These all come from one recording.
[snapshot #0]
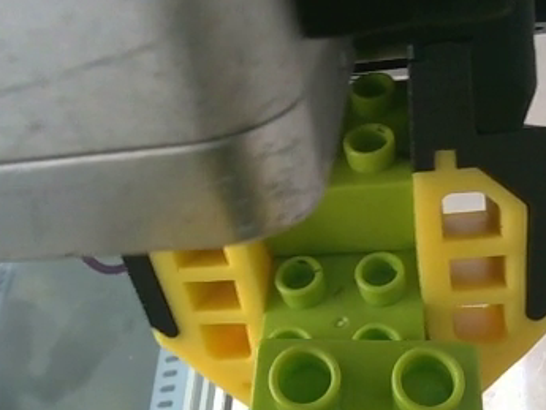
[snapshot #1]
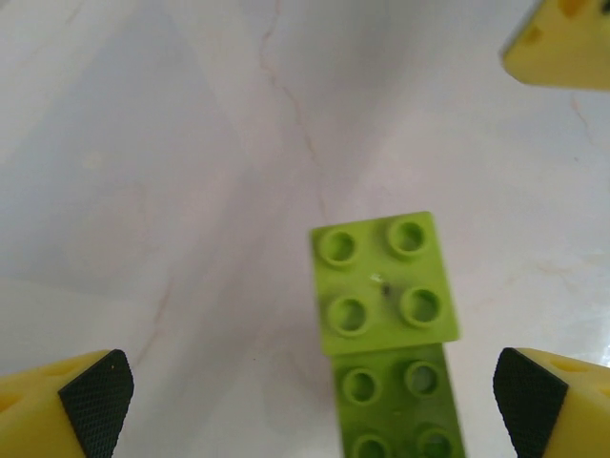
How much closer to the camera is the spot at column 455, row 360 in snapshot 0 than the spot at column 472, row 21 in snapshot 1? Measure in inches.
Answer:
7.0 inches
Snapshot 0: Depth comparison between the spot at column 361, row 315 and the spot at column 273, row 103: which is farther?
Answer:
the spot at column 361, row 315
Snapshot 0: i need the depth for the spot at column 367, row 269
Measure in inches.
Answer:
4.6 inches
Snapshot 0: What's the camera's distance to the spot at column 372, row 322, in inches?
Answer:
4.5 inches
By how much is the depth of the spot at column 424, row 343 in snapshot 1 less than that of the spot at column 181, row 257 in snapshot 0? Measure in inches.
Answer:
1.2 inches
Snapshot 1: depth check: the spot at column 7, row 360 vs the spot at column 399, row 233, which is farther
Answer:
the spot at column 7, row 360
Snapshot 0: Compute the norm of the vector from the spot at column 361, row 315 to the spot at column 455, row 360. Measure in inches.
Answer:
1.4 inches
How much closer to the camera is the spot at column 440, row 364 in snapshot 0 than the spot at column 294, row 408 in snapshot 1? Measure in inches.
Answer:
4.6 inches
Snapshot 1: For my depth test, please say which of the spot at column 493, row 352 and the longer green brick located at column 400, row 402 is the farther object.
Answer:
the spot at column 493, row 352
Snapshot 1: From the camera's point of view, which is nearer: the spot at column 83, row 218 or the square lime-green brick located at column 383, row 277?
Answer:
the square lime-green brick located at column 383, row 277
